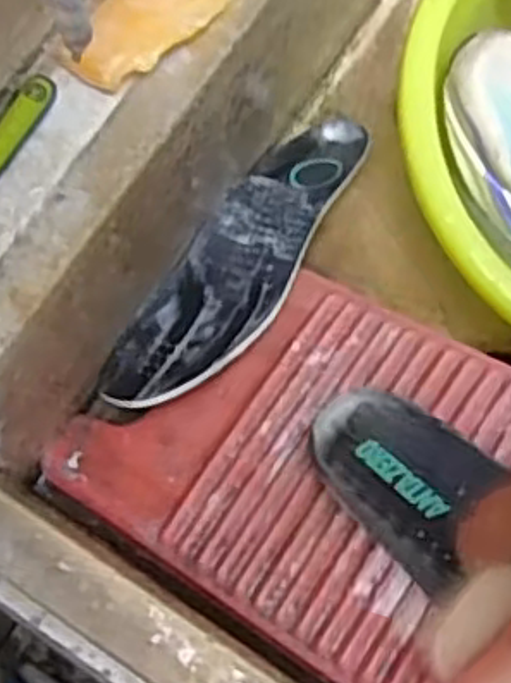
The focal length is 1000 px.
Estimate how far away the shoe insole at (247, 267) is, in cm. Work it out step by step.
Opposite edges: (346, 119), (133, 413)
True size ~ 22.8 cm
Size in pixels = sqrt((346 - 133)**2 + (413 - 119)**2) = 363 px
Distance = focal length * true size / size in pixels = 1000 * 22.8 / 363 = 62.8 cm
